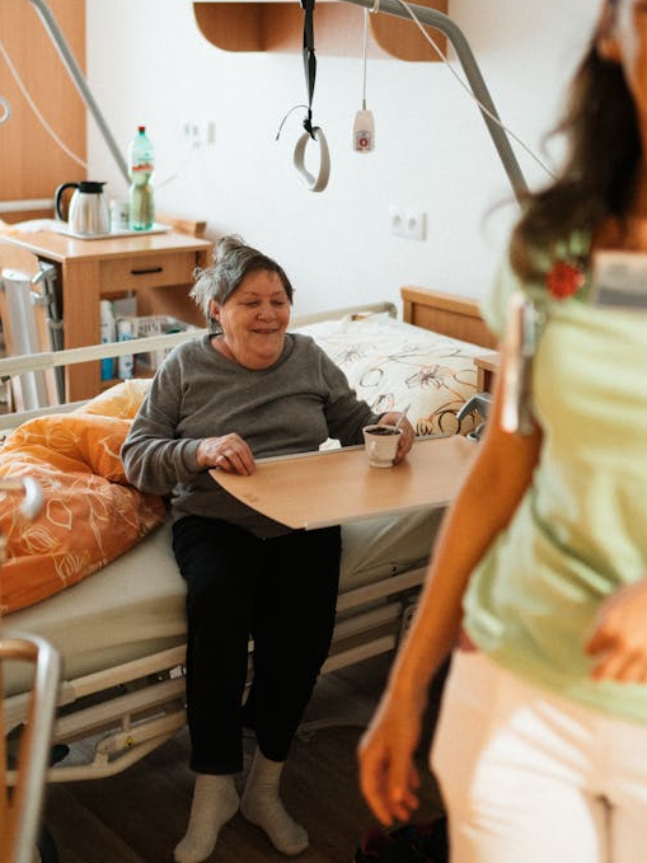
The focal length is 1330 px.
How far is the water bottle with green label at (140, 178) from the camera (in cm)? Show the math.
Edges: (141, 125), (141, 231)
Physical span ≈ 38.9 cm
Span in pixels = 231 - 125 = 106 px
Depth = focal length × physical span / span in pixels = 1330 × 38.9 / 106 = 488.1 cm
